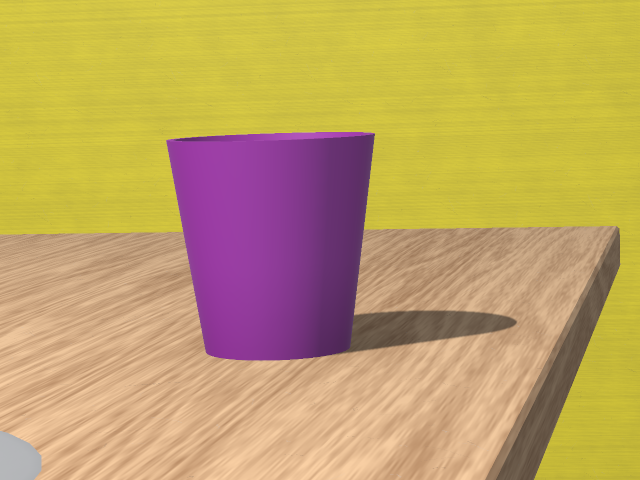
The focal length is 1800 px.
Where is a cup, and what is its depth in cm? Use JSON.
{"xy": [274, 238], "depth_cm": 71.2}
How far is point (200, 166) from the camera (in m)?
0.716
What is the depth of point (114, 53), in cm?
328.8
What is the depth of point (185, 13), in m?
3.269
